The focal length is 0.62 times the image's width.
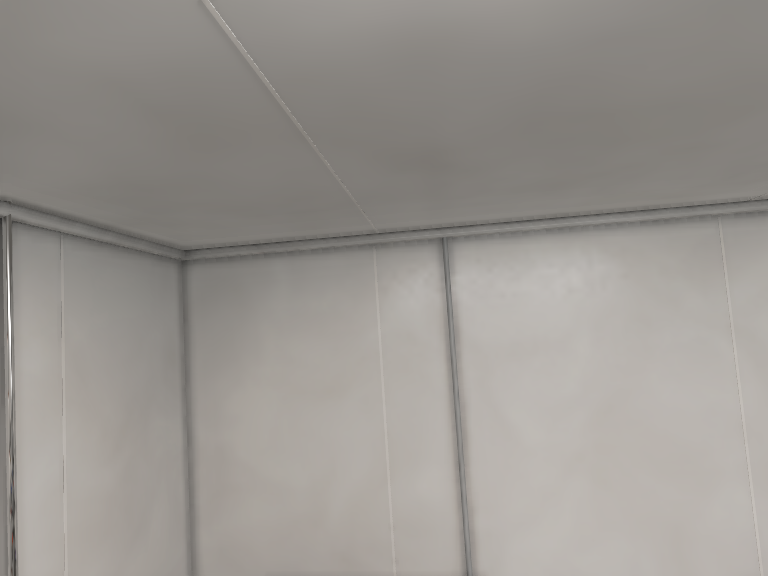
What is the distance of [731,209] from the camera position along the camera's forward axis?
4.896 ft

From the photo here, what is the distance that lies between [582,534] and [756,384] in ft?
2.308

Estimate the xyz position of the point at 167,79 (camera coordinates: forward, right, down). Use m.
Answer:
(0.583, -0.261, -0.252)

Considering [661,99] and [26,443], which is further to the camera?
[26,443]

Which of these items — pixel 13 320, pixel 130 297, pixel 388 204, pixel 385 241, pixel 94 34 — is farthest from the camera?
pixel 385 241

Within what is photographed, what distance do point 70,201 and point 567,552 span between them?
66.05 inches

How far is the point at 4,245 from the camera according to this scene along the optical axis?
100.8 centimetres

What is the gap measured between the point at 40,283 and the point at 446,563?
1.407m

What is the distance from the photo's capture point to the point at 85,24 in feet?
1.552

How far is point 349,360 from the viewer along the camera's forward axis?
5.367 ft

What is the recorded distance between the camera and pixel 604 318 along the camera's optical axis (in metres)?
1.544

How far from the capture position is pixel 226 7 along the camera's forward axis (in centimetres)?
46.2

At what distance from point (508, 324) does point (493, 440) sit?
37.7cm

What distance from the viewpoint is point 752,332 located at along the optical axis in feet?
4.881

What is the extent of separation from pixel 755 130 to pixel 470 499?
1.246m

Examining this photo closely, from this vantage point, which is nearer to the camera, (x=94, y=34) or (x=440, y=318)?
(x=94, y=34)

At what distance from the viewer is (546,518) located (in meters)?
1.524

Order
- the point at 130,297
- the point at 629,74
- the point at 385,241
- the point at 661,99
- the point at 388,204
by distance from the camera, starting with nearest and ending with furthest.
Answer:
the point at 629,74 < the point at 661,99 < the point at 388,204 < the point at 130,297 < the point at 385,241

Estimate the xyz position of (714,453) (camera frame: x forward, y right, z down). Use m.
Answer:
(1.478, 1.011, 0.506)

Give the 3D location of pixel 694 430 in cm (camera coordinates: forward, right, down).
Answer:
(148.9, 95.7, 43.9)

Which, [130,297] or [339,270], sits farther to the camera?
[339,270]

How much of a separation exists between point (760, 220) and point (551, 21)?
140.6 cm

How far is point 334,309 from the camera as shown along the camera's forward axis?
1.654 metres
